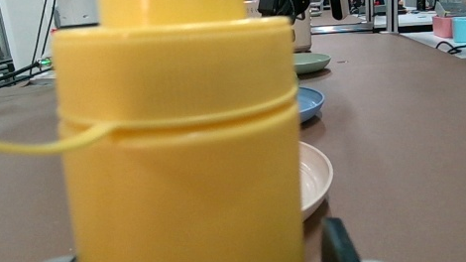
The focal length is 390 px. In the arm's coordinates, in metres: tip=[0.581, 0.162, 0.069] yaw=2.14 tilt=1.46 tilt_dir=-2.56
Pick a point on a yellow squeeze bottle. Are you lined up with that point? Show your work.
Yellow squeeze bottle: at (185, 207)
Where the gripper would land if lowered straight down: below the image
Error right in the image: about 0.001 m
Error up in the image: about -0.076 m, ignoring height (the point only appears above the landing spot because of the viewpoint)
Image right, in the arm's axes = (cos(yaw), sin(yaw)) = (cos(2.14), sin(2.14)) = (-0.539, 0.842)
Image up, in the arm's axes = (-sin(yaw), cos(yaw)) = (-0.842, -0.539)
Move = error right * image right + error up * image up = 0.001 * (-0.539, 0.842) + (-0.076) * (-0.842, -0.539) = (0.063, 0.042) m
New position = tip + move = (0.581, 0.162) + (0.063, 0.042) = (0.644, 0.204) m
Distance to move = sqrt(0.063^2 + 0.042^2) = 0.076 m
Lined up (within 0.02 m)? 0.076 >= 0.02, so no
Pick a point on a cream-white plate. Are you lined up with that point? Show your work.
Cream-white plate: at (315, 167)
Where the gripper would land if lowered straight down: below the image
Error right in the image: about 0.065 m
Error up in the image: about 0.187 m
Image right, in the arm's axes = (cos(yaw), sin(yaw)) = (cos(2.14), sin(2.14)) = (-0.539, 0.842)
Image up, in the arm's axes = (-sin(yaw), cos(yaw)) = (-0.842, -0.539)
Move = error right * image right + error up * image up = 0.065 * (-0.539, 0.842) + 0.187 * (-0.842, -0.539) = (-0.192, -0.046) m
New position = tip + move = (0.581, 0.162) + (-0.192, -0.046) = (0.389, 0.116) m
Distance to move = sqrt((-0.192)^2 + (-0.046)^2) = 0.197 m
Lined up (within 0.02 m)? 0.197 >= 0.02, so no
